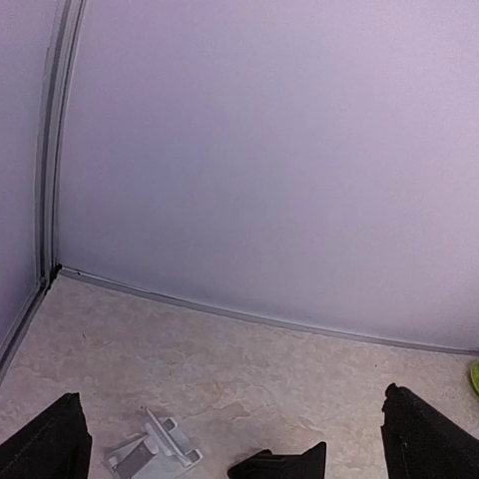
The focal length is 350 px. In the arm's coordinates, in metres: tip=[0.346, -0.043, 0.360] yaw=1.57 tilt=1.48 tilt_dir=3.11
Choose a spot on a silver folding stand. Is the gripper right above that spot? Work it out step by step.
Silver folding stand: at (155, 451)
Going straight down, the gripper lands: below the image
Gap right in the image ≈ 0.002 m
Gap up in the image ≈ 0.101 m
Image right, in the arm's axes = (cos(yaw), sin(yaw)) = (cos(1.57), sin(1.57)) = (0.001, 1.000)
Image up, in the arm's axes = (-sin(yaw), cos(yaw)) = (-1.000, 0.001)
Move = gap right · image right + gap up · image up = 0.002 · (0.001, 1.000) + 0.101 · (-1.000, 0.001) = (-0.101, 0.002) m
Target = tip + move = (0.346, -0.043) + (-0.101, 0.002) = (0.245, -0.041) m
Length of the move = √((-0.101)² + 0.002²) = 0.101 m
Lined up (within 0.02 m)? 0.101 ≥ 0.02, so no
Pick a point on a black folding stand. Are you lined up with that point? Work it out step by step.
Black folding stand: at (279, 464)
Going straight down, the gripper lands: below the image
Gap right in the image ≈ 0.138 m
Gap up in the image ≈ 0.100 m
Image right, in the arm's axes = (cos(yaw), sin(yaw)) = (cos(1.57), sin(1.57)) = (0.001, 1.000)
Image up, in the arm's axes = (-sin(yaw), cos(yaw)) = (-1.000, 0.001)
Move = gap right · image right + gap up · image up = 0.138 · (0.001, 1.000) + 0.100 · (-1.000, 0.001) = (-0.100, 0.138) m
Target = tip + move = (0.346, -0.043) + (-0.100, 0.138) = (0.246, 0.095) m
Length of the move = √((-0.100)² + 0.138²) = 0.170 m
Lined up (within 0.02 m)? 0.170 ≥ 0.02, so no
